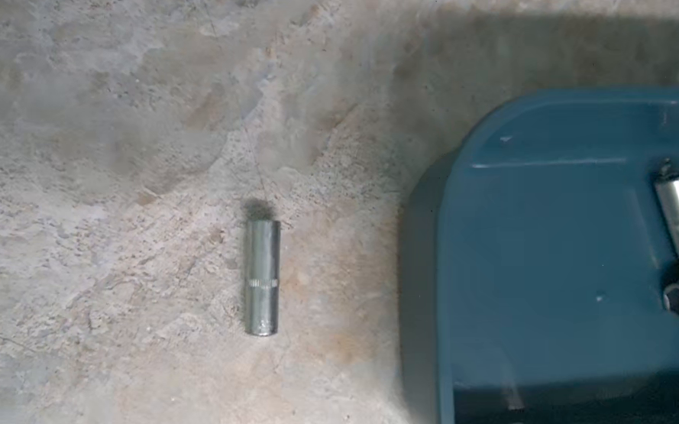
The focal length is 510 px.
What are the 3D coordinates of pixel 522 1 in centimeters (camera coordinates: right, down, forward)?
(8.8, -9.5, 27.3)

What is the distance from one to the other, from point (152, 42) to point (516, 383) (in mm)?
228

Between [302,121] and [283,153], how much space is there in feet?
0.054

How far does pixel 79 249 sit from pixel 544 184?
22.1 centimetres

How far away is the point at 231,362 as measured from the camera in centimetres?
22.6

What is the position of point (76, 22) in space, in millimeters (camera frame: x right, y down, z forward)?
(-111, -74, 216)

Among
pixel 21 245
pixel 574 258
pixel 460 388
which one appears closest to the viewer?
pixel 21 245

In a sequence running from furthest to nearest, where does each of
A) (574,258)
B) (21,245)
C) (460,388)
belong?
(574,258)
(460,388)
(21,245)

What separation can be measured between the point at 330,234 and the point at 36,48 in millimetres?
145

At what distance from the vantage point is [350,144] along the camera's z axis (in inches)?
9.66

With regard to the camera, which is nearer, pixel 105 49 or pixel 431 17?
pixel 105 49

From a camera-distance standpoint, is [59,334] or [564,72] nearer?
[59,334]

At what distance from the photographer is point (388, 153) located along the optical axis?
0.250 meters

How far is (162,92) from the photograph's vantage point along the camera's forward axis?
8.80 inches

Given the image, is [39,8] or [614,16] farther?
[614,16]

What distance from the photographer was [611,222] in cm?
27.7

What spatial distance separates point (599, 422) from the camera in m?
0.270

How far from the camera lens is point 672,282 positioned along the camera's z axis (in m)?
0.286

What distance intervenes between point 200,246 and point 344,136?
0.081m

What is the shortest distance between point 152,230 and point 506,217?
0.552 feet

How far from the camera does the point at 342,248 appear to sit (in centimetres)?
24.2

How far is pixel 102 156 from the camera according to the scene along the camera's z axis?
0.215m

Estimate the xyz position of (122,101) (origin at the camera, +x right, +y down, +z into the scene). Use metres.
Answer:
(-0.094, -0.043, 0.219)
